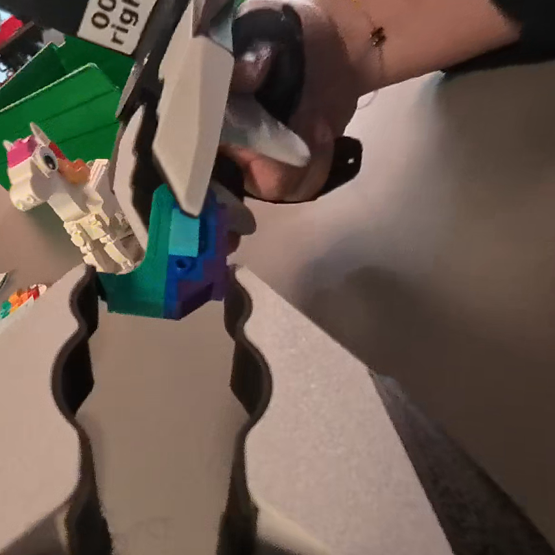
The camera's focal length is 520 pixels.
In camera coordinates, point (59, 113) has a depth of forty-five centimetres.
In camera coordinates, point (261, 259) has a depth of thirty centimetres.
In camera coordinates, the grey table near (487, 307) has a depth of twenty-two centimetres.
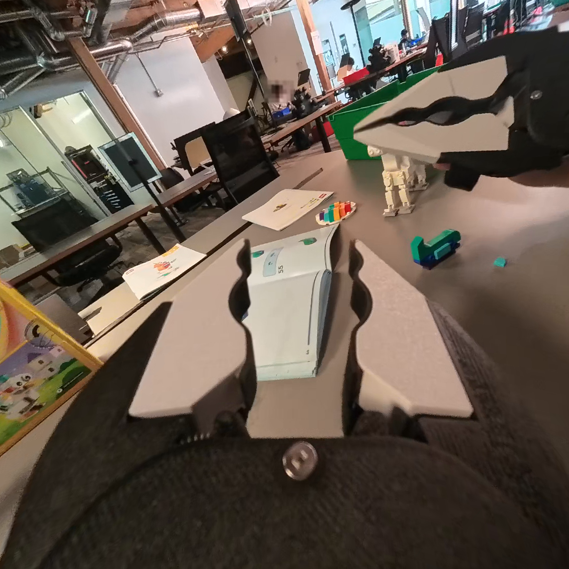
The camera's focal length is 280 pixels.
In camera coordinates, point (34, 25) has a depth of three hundred seventy-five centimetres.
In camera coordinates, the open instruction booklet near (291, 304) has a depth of twenty-seven centimetres.
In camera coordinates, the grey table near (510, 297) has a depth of nineteen centimetres.
